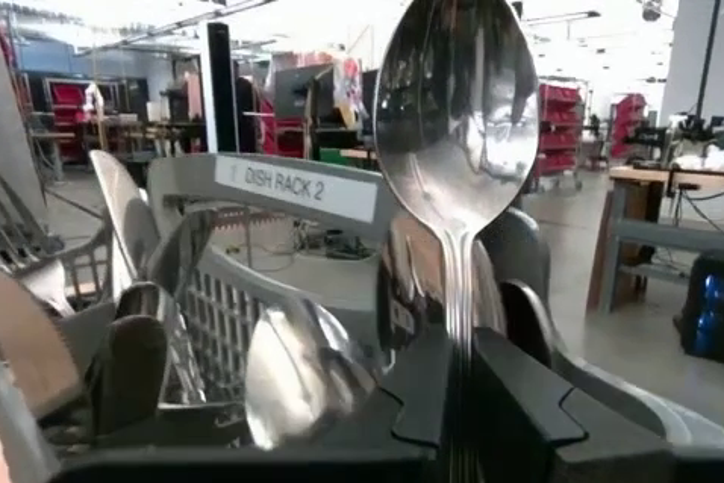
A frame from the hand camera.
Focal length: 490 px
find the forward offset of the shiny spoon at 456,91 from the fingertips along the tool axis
2.0 cm.
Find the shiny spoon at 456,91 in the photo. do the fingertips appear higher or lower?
Lower.
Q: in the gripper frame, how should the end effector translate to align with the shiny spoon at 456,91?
0.1 cm to the right, 5.4 cm up.
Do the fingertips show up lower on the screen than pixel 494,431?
No.
